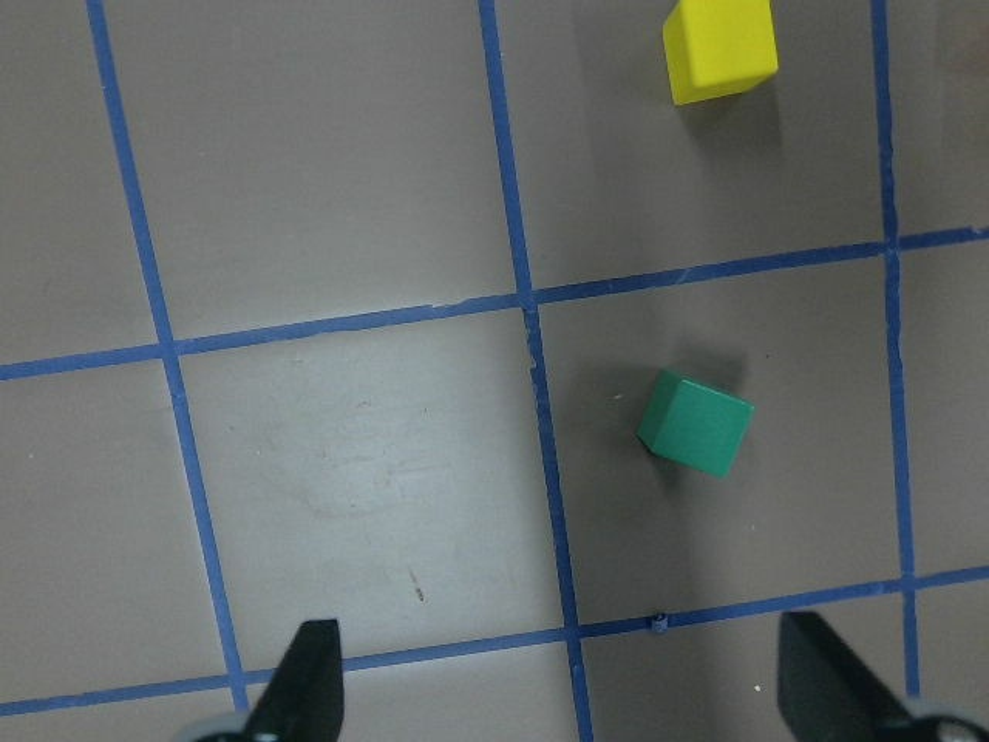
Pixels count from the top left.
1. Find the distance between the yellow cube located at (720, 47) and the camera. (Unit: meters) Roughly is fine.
0.41
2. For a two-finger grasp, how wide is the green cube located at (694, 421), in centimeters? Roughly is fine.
7
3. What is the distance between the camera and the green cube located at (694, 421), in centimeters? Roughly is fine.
44
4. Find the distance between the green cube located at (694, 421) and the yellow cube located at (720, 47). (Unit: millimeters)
216
